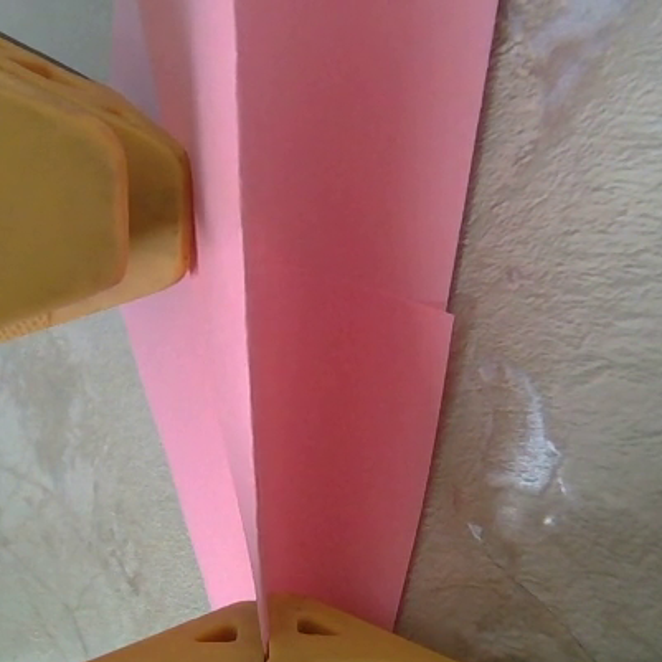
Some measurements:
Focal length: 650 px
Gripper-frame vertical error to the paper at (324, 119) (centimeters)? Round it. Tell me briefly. 7 centimetres up in the wrist view.
